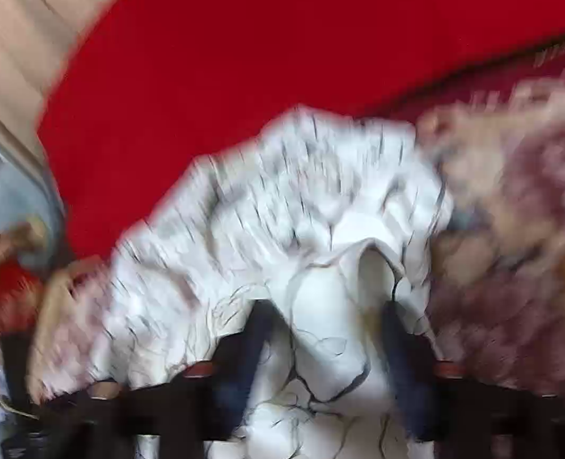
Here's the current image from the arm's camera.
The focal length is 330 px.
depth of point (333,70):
36.0 cm.
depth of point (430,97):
29.1 cm.
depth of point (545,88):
19.7 cm.
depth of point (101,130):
61.3 cm.
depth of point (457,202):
19.1 cm.
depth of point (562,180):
14.3 cm.
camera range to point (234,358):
9.1 cm.
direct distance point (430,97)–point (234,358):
31.4 cm.
